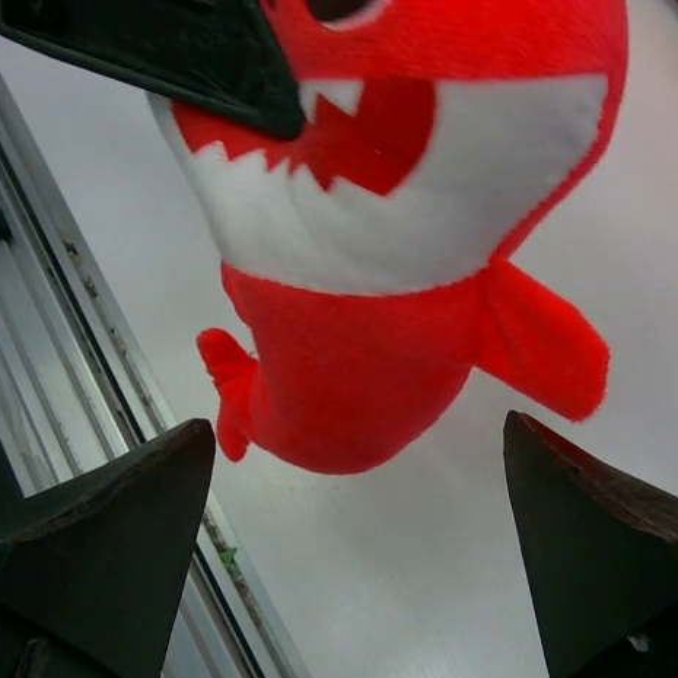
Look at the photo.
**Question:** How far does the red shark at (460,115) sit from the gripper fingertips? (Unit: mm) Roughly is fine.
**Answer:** 79 millimeters

